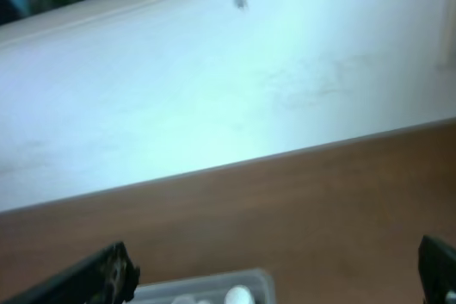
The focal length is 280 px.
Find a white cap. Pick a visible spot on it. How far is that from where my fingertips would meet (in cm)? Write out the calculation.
Where the fingertips would meet: at (261, 256), depth ≈ 9.5 cm
White cap: at (241, 296), depth ≈ 30.4 cm
Forward = object depth - fingertip depth = 30.4 - 9.5 = 20.9 cm
Right of the fingertips ≈ -2.3 cm
Down from the fingertips ≈ 12.1 cm
Distance = sqrt(forward^2 + right^2 + down^2) = sqrt(20.9^2 + (-2.3)^2 + 12.1^2) = 24.3 cm
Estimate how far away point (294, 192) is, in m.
0.560
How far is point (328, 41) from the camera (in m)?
0.511
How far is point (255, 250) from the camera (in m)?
0.478
